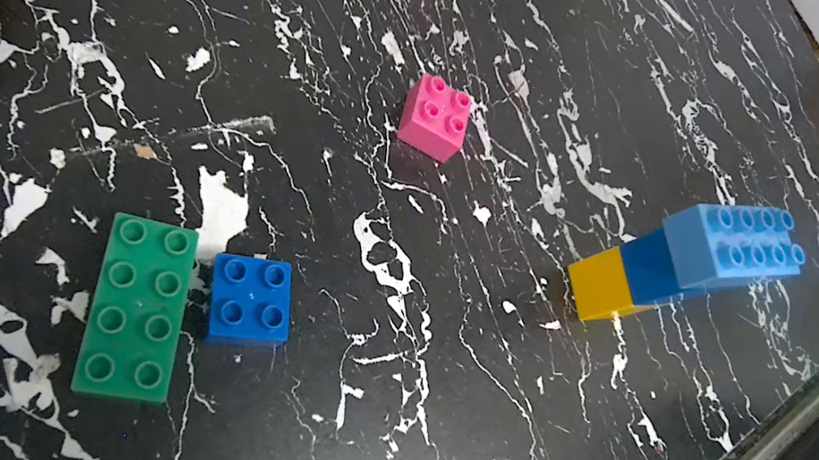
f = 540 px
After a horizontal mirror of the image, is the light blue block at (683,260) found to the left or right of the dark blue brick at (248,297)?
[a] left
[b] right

a

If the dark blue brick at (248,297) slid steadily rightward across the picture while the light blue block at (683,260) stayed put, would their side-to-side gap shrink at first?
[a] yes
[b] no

a

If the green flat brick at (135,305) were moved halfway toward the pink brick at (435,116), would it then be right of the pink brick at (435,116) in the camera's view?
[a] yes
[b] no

b

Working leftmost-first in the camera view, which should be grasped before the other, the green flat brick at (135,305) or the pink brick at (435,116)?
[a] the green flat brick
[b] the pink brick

a

